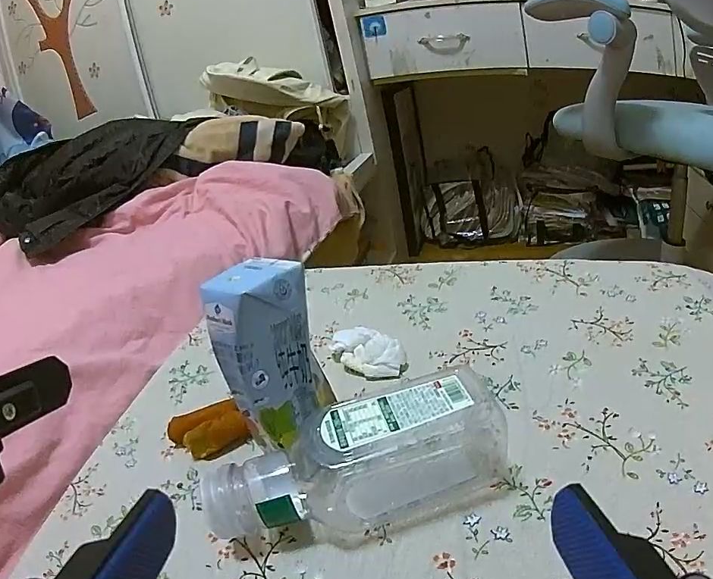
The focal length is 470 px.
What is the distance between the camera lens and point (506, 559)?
193mm

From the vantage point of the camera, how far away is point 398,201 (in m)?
1.434

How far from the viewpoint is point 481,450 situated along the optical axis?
8.75 inches

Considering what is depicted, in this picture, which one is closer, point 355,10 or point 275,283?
point 275,283

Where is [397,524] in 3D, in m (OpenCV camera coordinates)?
(0.022, 0.125, 0.226)

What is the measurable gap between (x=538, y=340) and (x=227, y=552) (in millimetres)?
270

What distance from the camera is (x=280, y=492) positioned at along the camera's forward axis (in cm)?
21.5

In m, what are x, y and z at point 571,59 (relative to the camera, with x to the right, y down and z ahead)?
(0.536, -0.612, 1.000)

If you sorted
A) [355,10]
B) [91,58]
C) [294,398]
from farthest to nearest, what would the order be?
[91,58] → [355,10] → [294,398]

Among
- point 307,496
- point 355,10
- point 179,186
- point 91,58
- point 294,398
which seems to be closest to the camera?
point 307,496

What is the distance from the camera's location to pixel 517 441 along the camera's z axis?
0.262m

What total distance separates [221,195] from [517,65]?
2.715 ft

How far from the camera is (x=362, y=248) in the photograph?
125.4cm

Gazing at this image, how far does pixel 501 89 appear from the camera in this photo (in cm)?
152.3

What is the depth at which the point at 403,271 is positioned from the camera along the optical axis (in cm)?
47.9

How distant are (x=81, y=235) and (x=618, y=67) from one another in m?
0.821

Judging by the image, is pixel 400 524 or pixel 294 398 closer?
pixel 400 524

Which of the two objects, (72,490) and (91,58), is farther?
(91,58)

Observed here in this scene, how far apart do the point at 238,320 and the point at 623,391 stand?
25.2 centimetres

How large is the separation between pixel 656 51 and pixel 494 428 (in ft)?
3.983

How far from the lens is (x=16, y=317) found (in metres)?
0.444

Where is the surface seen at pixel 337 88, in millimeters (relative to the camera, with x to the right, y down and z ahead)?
(-52, -548, 1177)

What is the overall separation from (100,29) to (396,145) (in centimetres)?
104.7
